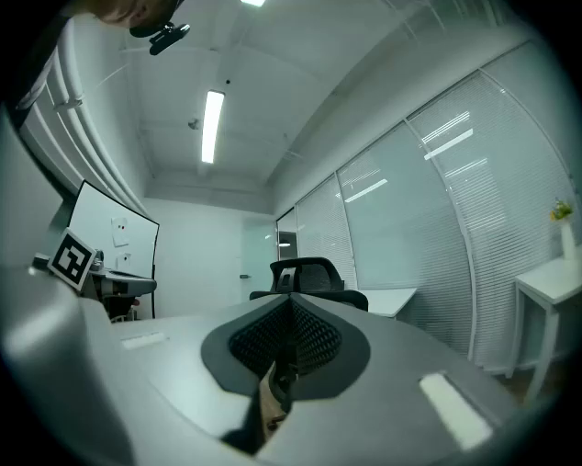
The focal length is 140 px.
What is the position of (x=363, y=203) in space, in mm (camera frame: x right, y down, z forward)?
(808, -327, 1427)

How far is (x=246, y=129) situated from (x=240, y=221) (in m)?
1.876

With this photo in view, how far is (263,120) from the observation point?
187.3 cm

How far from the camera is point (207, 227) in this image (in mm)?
2644

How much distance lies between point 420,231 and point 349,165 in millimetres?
1155

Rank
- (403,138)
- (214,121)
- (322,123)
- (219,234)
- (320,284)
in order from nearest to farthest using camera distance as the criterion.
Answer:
(320,284), (403,138), (214,121), (322,123), (219,234)

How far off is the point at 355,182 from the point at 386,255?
3.005 feet

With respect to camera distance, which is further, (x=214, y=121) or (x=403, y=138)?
(x=214, y=121)

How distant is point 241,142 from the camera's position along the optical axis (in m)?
2.236

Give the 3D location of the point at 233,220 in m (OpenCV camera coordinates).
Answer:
(-1.281, -0.284, 2.951)

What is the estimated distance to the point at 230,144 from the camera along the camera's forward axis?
2.251 m

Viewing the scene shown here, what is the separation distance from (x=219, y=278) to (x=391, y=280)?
110.30 inches

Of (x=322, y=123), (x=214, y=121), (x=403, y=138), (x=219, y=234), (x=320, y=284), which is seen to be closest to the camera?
(x=320, y=284)

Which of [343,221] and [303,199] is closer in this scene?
[343,221]

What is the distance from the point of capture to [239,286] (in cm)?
266.3

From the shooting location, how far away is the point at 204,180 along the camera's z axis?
2802 mm

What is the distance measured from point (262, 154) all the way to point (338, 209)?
1.988m

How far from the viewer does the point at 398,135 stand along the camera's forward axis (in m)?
1.018

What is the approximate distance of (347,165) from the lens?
1630 millimetres

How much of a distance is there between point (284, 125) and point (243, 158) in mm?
1130

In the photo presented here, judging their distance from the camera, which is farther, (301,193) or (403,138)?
(301,193)

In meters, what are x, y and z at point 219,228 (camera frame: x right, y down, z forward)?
(-1.520, -0.093, 2.770)

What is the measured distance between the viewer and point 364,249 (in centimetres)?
137.9
